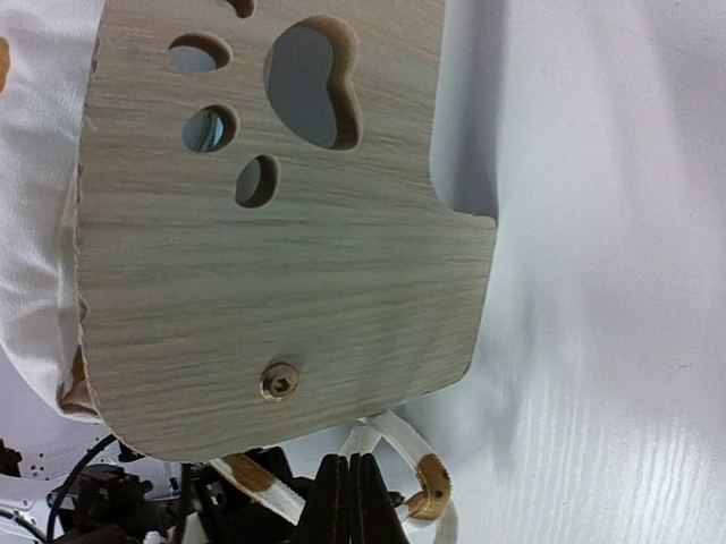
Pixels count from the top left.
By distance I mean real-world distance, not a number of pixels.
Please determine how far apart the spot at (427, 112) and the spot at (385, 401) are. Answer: Somewhere around 10.2 centimeters.
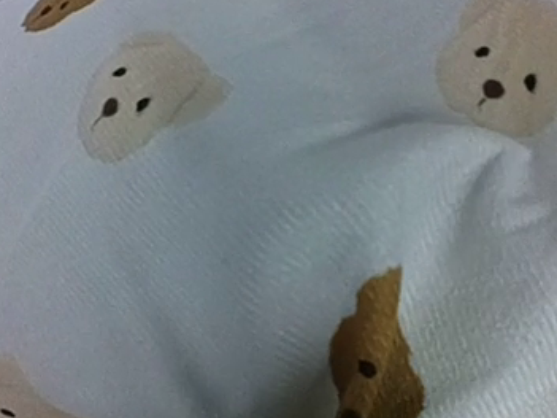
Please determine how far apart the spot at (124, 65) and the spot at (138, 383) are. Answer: Somewhere around 7.7 centimeters.
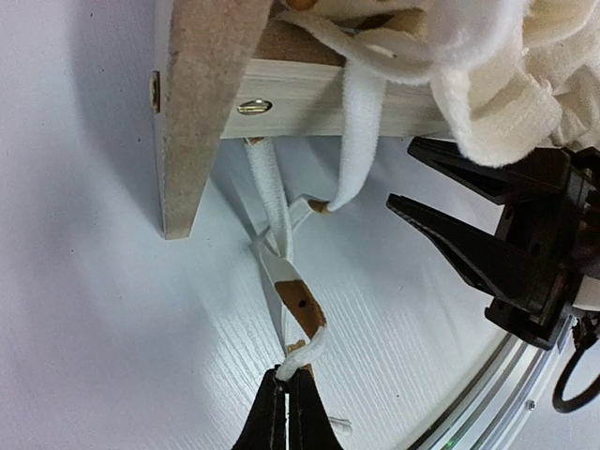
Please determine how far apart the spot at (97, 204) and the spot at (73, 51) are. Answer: Somewhere around 11.8 centimeters.
